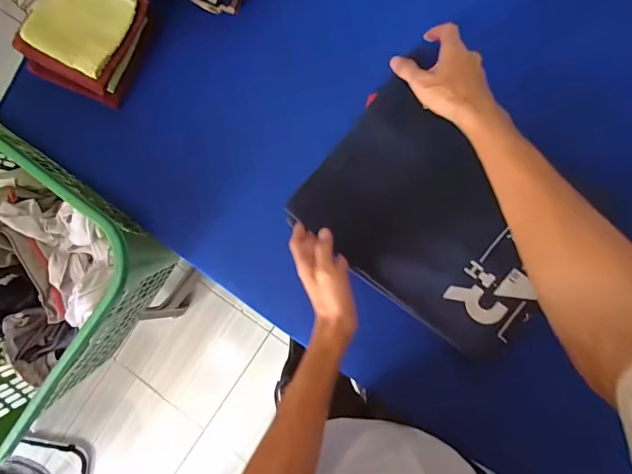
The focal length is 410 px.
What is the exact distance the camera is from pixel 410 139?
20.96 inches

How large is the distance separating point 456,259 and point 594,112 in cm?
27.1

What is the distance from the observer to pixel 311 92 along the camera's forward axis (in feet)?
2.347

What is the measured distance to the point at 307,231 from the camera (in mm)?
533

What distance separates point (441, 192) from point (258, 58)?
38.5 cm

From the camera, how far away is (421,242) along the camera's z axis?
0.548 metres

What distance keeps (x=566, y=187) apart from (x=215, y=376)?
137.3 centimetres

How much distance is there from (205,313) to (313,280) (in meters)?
1.026

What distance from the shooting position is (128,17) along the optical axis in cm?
53.3

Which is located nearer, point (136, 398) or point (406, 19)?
point (406, 19)

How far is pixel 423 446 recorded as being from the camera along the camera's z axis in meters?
0.479

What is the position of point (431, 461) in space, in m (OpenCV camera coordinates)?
(0.125, 0.244, 0.457)

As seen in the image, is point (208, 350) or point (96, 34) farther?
point (208, 350)

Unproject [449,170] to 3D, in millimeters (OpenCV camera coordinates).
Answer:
(168, -86, 529)

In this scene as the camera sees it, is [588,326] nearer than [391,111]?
Yes

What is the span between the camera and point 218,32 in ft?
2.106

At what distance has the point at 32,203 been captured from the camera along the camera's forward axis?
2.206ft

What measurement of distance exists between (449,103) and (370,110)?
0.138 meters

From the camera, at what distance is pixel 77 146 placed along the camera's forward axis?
0.576 m

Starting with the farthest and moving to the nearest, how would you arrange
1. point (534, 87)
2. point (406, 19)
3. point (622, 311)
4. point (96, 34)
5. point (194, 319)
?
1. point (194, 319)
2. point (406, 19)
3. point (534, 87)
4. point (96, 34)
5. point (622, 311)

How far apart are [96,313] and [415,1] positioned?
0.676 m

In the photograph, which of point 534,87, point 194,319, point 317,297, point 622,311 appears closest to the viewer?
point 622,311

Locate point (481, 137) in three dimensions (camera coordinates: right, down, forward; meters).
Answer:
(0.156, -0.095, 0.397)
